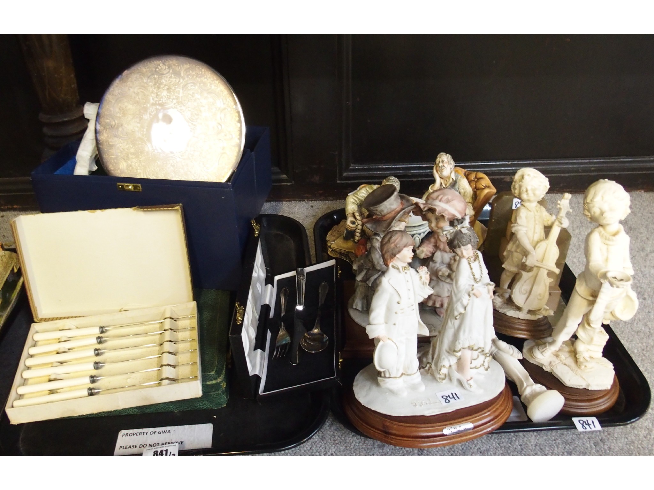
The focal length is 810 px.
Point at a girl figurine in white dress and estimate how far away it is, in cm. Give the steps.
Pixel: (464, 317)
Endpoints: (463, 386), (473, 230)
Size in the image = sqrt((473 - 463)**2 + (386 - 230)**2) = 156 px
Physical size ~ 18.7 cm
Depth = focal length * physical size / size in the image = 810 * 18.7 / 156 = 97.1 cm
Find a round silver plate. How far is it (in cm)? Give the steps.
Pixel: (170, 122)
Endpoints: (97, 118), (244, 126)
Size in the image = sqrt((244 - 97)**2 + (126 - 118)**2) = 147 px
Physical size ~ 21.3 cm
Depth = focal length * physical size / size in the image = 810 * 21.3 / 147 = 117.4 cm
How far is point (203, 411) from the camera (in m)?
1.05
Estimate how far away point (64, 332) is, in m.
1.06
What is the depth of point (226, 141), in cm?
117.2
